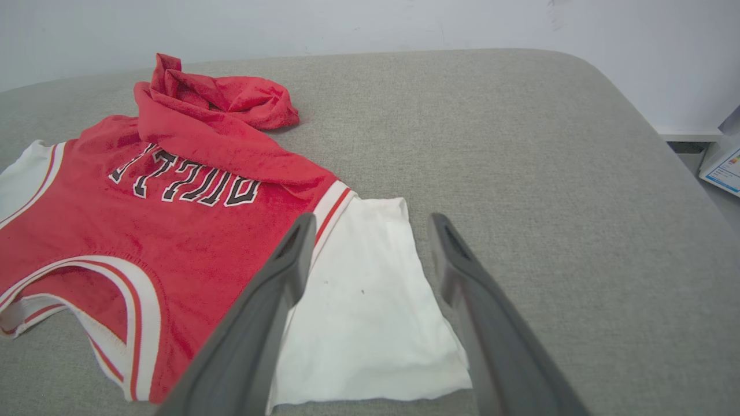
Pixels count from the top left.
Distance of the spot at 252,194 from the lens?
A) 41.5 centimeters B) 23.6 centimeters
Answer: B) 23.6 centimeters
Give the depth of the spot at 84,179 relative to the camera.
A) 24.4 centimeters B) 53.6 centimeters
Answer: A) 24.4 centimeters
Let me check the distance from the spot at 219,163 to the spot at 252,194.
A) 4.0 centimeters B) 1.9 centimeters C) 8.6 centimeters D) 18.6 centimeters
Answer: A) 4.0 centimeters
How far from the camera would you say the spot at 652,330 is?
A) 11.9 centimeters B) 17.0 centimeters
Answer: B) 17.0 centimeters
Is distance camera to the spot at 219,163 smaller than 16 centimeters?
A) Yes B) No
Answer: B) No
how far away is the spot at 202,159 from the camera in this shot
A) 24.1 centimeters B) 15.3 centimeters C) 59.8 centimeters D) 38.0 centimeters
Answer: A) 24.1 centimeters
